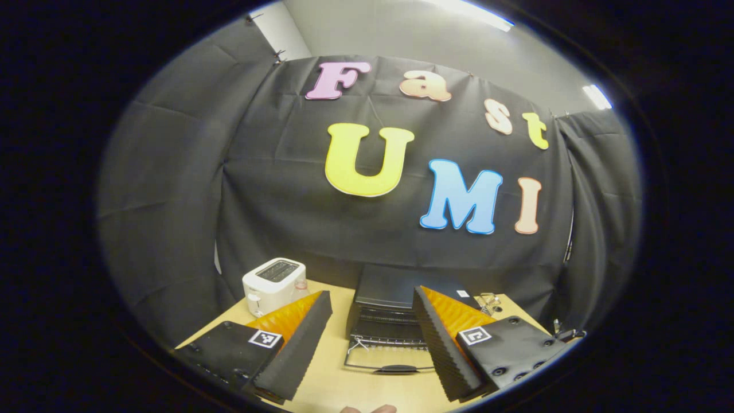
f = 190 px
Work out how far the spot at column 216, row 243 is from the camera's viewpoint. A rough figure will do.
Answer:
0.67 m.
Distance of the spot at column 457, row 285 from the lens? A rough figure will do.
Answer:
0.49 m.
How far does the camera sit from the spot at column 223, row 179? A rough figure will do.
Answer:
0.64 m.
Which lies at a shorter distance from the camera: the spot at column 454, row 286 or the spot at column 235, row 297?
Answer:
The spot at column 454, row 286.
Based on this photo, what's the distance between the spot at column 273, row 163 and the spot at column 457, row 285? A rough figure will do.
Answer:
0.89 m.
The spot at column 311, row 253 is how far from the camera? A rough figure will do.
Answer:
0.74 m.
So how far away from us is the spot at column 273, row 163 in this picture? A rough figure will do.
Answer:
0.71 m.
